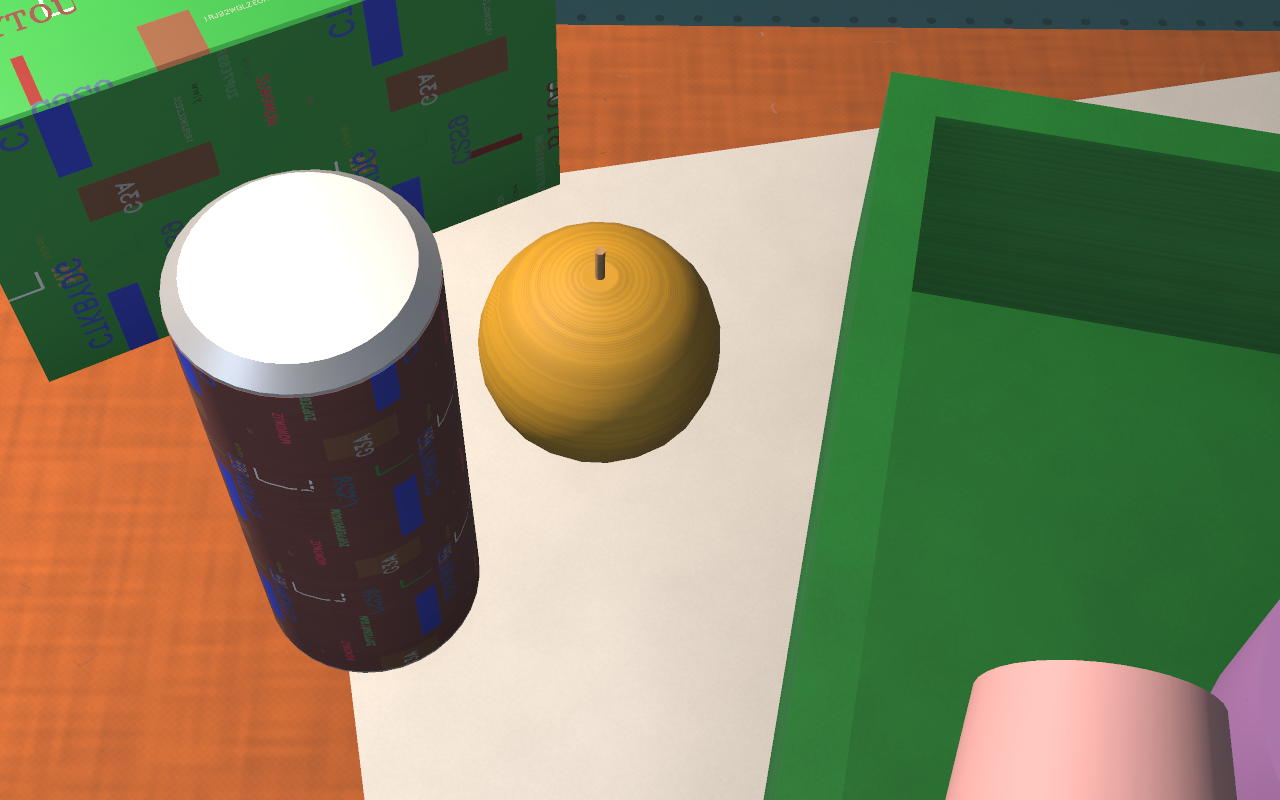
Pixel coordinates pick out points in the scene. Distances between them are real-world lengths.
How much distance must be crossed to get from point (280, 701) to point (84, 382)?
0.11m

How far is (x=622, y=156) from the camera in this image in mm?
510

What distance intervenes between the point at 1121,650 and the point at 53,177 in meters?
0.28

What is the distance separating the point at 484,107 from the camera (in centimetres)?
45.6

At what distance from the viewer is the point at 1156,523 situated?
0.44 m

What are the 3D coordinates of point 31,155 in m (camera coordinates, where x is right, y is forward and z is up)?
(-0.142, 0.393, 0.057)

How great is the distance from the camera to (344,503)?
340 millimetres

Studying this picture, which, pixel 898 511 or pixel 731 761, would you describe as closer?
pixel 731 761

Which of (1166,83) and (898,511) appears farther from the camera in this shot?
(1166,83)

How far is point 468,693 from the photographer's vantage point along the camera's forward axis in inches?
16.28

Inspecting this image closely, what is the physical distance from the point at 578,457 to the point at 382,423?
10.9 cm

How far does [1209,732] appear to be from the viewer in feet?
1.11

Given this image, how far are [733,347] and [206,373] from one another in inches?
7.64

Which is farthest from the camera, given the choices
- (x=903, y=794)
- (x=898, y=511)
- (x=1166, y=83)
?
(x=1166, y=83)

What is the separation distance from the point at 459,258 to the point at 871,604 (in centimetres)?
15.6

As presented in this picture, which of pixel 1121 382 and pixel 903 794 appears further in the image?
pixel 1121 382

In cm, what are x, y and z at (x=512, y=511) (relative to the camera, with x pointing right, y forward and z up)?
(-3.3, 44.1, -2.9)

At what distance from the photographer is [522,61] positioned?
44.9 centimetres

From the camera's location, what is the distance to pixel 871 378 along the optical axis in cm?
37.6

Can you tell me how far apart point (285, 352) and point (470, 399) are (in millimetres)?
155

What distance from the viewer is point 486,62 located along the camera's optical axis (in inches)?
17.43

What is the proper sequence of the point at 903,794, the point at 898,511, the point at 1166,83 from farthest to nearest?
1. the point at 1166,83
2. the point at 898,511
3. the point at 903,794

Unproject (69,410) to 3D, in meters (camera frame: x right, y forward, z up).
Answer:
(-0.155, 0.457, -0.003)
